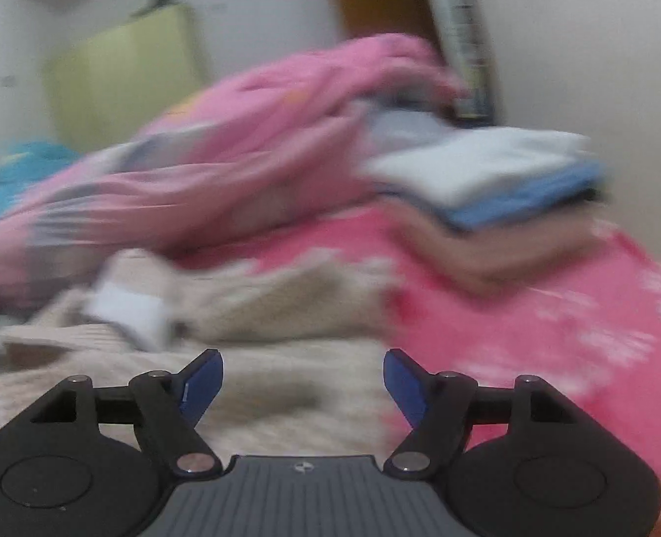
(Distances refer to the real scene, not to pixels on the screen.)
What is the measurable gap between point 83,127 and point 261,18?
1.223m

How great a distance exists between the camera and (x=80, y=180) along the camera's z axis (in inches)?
20.96

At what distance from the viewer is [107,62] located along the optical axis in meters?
1.455

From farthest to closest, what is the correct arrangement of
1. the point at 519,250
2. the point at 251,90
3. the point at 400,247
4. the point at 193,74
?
the point at 193,74 → the point at 251,90 → the point at 400,247 → the point at 519,250

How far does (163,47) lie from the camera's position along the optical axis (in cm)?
150.9

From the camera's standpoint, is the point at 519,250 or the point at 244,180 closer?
the point at 519,250

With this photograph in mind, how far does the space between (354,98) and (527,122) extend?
1.083 meters

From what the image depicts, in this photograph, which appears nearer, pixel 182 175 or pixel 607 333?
pixel 607 333

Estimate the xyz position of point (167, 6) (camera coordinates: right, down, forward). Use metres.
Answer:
(-0.849, -1.427, 1.441)

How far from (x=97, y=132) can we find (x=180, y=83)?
0.542m

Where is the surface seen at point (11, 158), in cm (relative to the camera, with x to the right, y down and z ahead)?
(-93.0, -32.7, 72.0)

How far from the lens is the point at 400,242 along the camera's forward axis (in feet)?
1.790

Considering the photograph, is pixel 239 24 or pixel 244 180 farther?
pixel 239 24

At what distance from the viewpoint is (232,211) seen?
25.94 inches

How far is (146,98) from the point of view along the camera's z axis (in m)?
1.586

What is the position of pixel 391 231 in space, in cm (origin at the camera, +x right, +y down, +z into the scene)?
(9.9, -6.0, 58.6)

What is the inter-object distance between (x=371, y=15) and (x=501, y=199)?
186.6 cm

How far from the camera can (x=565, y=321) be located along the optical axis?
0.276m

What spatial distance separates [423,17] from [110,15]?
1932mm

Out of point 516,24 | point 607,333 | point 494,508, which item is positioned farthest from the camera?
point 516,24

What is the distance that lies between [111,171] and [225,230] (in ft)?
0.809

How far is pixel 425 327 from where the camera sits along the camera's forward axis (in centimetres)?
34.4

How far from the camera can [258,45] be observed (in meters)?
1.839
